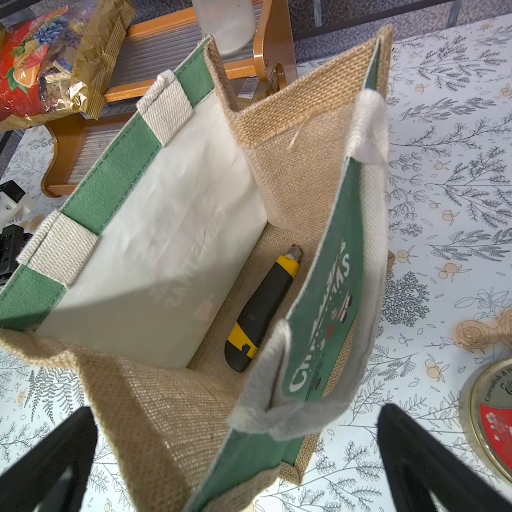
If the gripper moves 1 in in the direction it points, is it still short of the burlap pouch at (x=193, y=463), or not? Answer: no
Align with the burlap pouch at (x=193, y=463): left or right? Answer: That's left.
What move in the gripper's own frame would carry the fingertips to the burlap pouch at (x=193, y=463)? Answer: It's 0.7 in left, 1.9 in down and 0.6 in forward in the gripper's frame.
